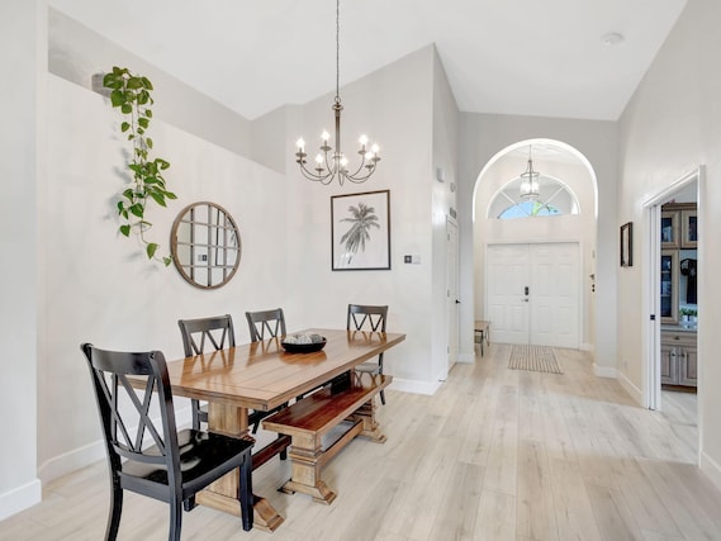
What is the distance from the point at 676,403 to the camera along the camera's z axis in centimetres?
376

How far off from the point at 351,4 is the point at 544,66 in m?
2.09

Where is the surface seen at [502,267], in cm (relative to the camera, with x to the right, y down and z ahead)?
(259, -5, 707)

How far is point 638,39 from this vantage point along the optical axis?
132 inches

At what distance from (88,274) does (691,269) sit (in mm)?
5725

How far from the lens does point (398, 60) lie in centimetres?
426

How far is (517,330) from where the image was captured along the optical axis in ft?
22.9

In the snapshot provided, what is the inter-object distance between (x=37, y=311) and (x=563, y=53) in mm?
4654

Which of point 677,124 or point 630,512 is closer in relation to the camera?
point 630,512

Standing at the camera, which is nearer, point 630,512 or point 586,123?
point 630,512

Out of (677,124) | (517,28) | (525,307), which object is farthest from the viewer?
(525,307)

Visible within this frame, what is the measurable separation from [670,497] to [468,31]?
3987mm

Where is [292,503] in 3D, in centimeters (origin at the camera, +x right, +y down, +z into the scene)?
(-37, 127, 213)

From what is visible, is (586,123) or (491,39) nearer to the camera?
(491,39)

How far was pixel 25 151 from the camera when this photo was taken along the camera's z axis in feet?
6.83

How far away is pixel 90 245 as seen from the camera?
258 centimetres

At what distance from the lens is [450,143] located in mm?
4971

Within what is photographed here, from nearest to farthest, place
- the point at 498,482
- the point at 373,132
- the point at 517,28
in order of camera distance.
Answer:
the point at 498,482
the point at 517,28
the point at 373,132

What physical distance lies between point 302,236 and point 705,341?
3770mm

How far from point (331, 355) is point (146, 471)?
3.72 feet

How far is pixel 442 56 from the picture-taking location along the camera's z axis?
4283mm

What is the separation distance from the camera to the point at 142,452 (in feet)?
5.33

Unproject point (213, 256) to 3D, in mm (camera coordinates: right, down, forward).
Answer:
(-1336, -127, 3576)
